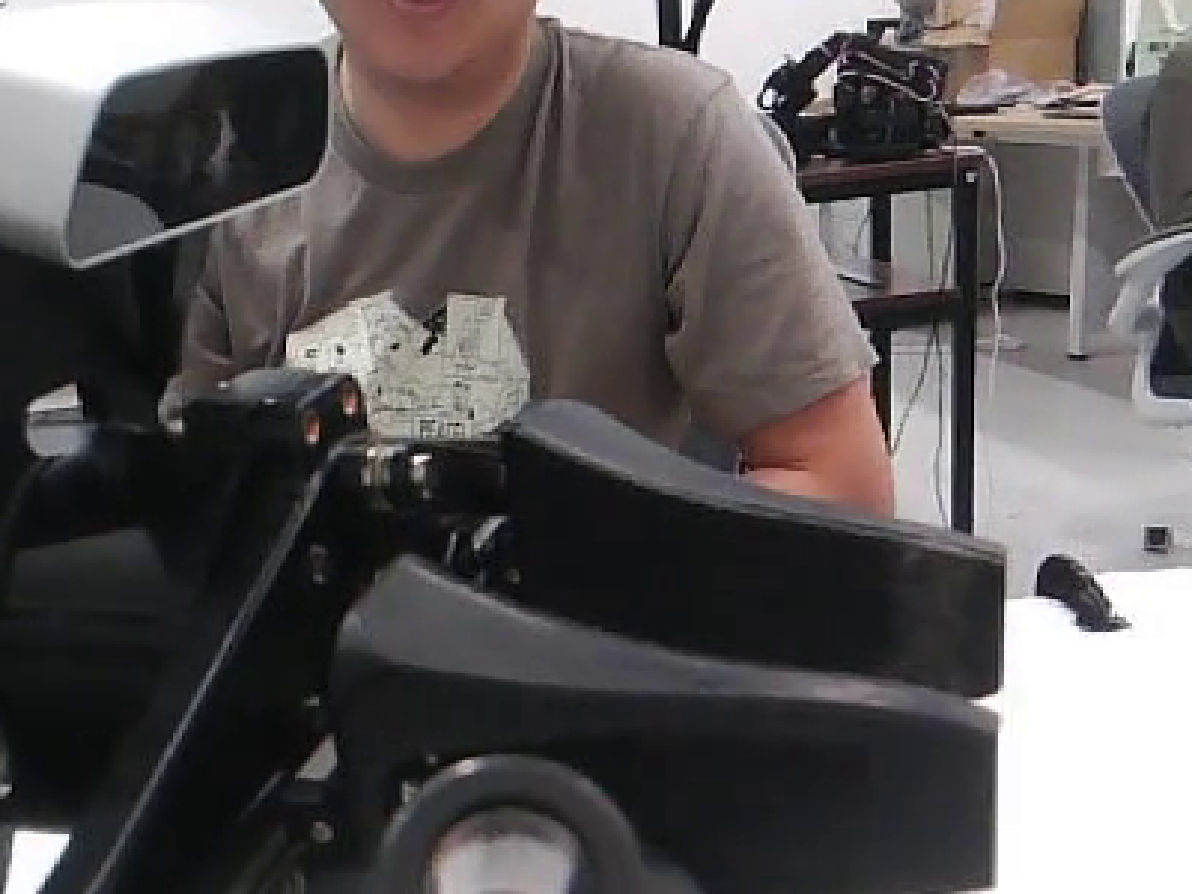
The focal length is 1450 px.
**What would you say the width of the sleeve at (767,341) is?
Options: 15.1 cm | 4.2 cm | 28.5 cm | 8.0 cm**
8.0 cm

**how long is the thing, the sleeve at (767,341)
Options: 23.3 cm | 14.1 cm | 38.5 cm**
14.1 cm

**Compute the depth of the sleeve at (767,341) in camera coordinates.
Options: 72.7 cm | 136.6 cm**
72.7 cm

